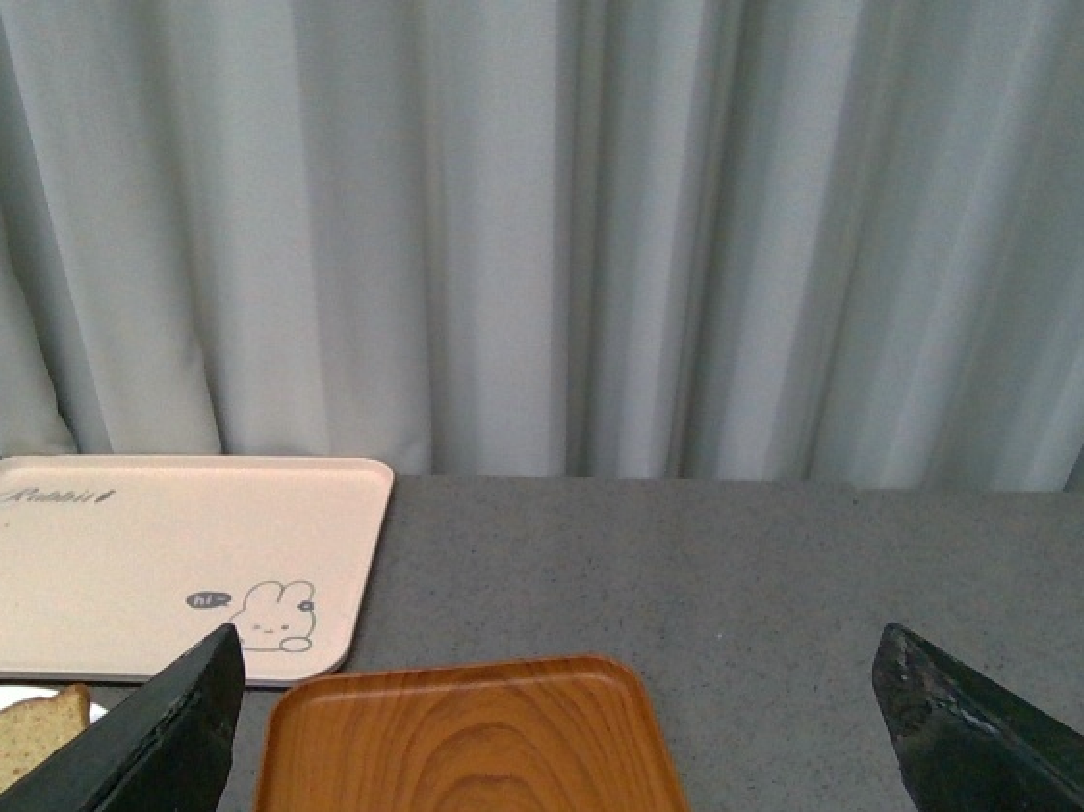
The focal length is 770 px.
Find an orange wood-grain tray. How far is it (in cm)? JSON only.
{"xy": [507, 789], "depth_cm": 40.0}
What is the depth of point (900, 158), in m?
0.581
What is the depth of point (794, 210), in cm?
58.3
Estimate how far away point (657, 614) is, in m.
0.525
